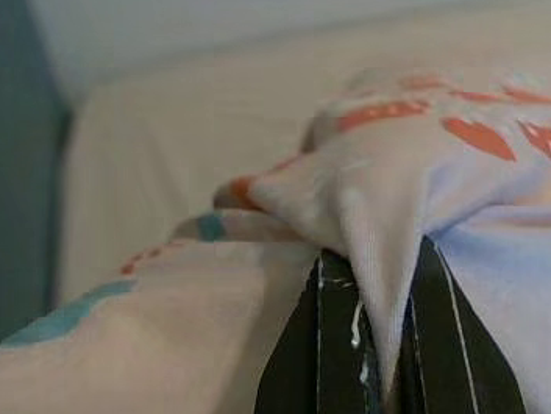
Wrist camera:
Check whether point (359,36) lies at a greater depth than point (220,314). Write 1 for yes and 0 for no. 1
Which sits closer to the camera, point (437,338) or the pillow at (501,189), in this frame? point (437,338)
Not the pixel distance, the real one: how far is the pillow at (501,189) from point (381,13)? about 848 mm
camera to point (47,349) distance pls about 122 mm
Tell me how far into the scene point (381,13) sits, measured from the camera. about 906 mm
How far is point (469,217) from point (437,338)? about 25 mm
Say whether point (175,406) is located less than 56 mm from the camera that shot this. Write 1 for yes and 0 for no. 0
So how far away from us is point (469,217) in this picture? about 105 mm
